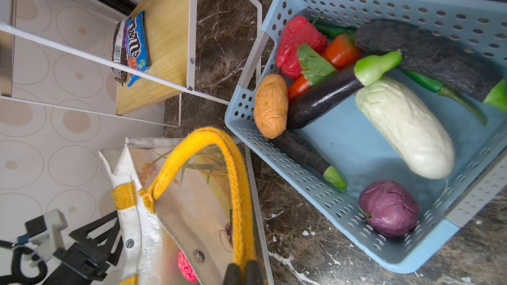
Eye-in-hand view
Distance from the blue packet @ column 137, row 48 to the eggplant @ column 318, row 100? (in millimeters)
329 millimeters
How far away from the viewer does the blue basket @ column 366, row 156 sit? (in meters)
0.273 meters
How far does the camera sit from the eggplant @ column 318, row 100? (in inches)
10.5 inches
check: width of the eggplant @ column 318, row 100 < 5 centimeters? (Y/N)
Y
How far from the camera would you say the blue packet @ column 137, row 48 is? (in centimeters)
36.2 centimeters
